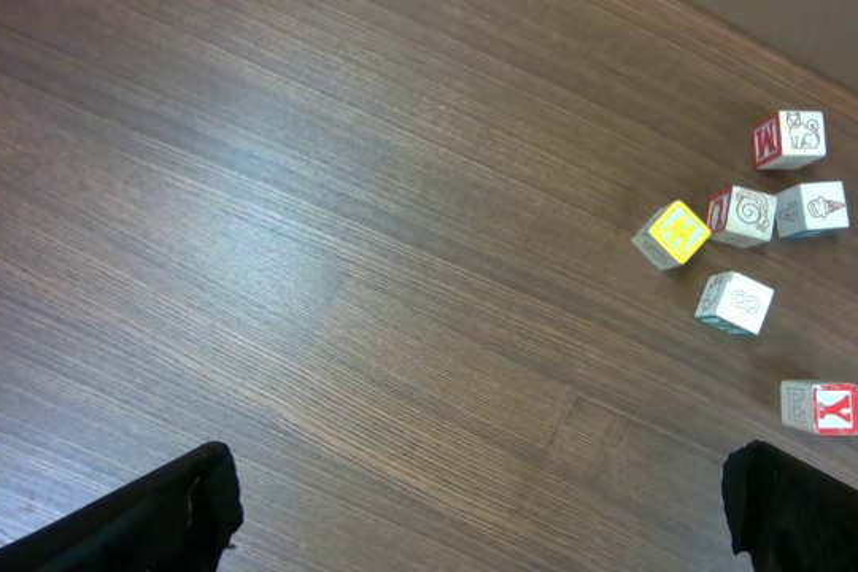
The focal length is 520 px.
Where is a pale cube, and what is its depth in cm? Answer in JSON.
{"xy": [734, 302], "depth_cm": 31.2}
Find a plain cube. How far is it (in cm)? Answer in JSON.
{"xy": [741, 207], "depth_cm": 31.9}
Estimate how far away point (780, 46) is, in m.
0.363
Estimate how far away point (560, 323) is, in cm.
33.3
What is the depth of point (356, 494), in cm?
31.1
